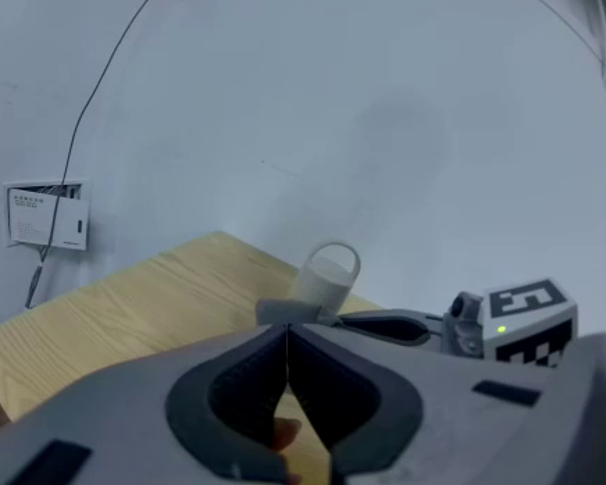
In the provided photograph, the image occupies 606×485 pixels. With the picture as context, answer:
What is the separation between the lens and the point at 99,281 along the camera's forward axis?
23.9 cm

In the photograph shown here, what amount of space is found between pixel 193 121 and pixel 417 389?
2.426 feet

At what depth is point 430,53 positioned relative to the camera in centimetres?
40.8

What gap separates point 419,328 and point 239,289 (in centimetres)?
32.9

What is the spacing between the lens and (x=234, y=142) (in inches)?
21.37

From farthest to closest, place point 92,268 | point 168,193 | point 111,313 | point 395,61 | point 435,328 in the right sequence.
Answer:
point 92,268, point 168,193, point 395,61, point 111,313, point 435,328

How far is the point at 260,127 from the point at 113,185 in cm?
66.6

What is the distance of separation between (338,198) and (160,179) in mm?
592

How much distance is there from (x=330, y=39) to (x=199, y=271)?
27.32 inches

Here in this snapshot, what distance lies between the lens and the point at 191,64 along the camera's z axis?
480 millimetres

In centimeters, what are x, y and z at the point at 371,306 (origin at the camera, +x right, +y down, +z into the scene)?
(19.9, 18.6, 59.5)

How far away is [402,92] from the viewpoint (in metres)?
0.454

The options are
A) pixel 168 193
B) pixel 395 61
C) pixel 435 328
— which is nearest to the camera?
pixel 435 328

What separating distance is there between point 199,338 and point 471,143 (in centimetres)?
76.2

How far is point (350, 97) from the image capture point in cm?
47.6

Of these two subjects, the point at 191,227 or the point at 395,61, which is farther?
the point at 191,227

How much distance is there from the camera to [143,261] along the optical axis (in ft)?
1.090

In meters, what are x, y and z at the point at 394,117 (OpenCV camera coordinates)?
(0.248, -0.323, 0.477)

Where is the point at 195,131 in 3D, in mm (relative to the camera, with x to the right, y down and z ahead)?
(-333, -343, 543)

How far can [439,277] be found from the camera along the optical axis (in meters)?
0.577

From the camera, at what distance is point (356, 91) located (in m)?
0.469

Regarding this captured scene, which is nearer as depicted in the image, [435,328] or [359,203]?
[435,328]
